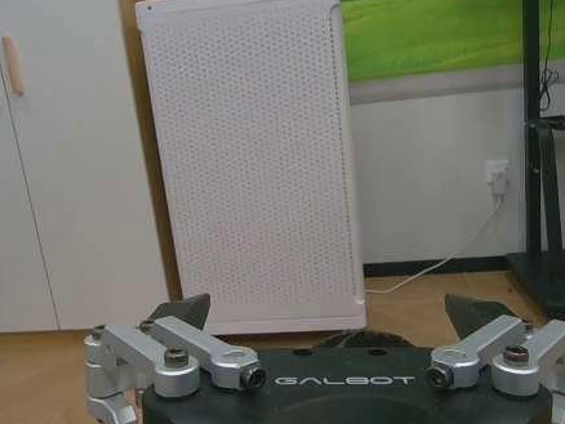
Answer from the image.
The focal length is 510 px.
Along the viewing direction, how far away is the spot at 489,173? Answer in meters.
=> 1.85
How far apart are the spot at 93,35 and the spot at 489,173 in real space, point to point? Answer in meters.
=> 1.42
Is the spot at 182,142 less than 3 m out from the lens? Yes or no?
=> yes
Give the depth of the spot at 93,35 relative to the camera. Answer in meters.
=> 1.44
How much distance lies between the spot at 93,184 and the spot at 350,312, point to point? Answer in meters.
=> 0.87
